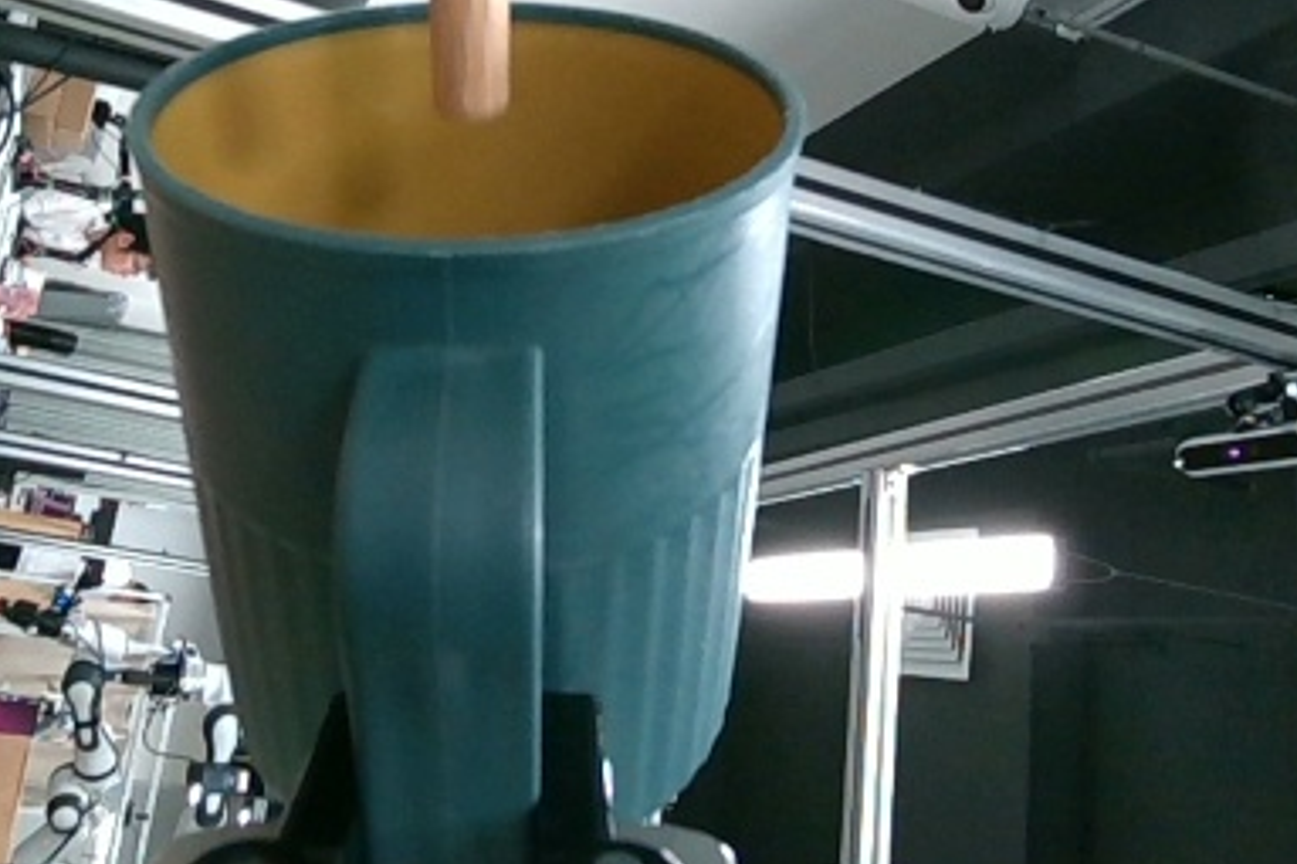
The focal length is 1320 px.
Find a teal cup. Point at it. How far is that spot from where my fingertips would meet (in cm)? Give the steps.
Where the fingertips would meet: at (462, 765), depth ≈ 16.4 cm
Teal cup: at (472, 347), depth ≈ 11.8 cm
Forward = object depth − fingertip depth = 11.8 − 16.4 = -4.6 cm
Right of the fingertips ≈ 0.4 cm
Down from the fingertips ≈ -5.5 cm
Distance = √(forward² + right² + down²) = √((-4.6)² + 0.4² + (-5.5)²) = 7.2 cm
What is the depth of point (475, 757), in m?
0.118
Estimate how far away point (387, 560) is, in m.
0.108
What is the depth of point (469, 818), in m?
0.121
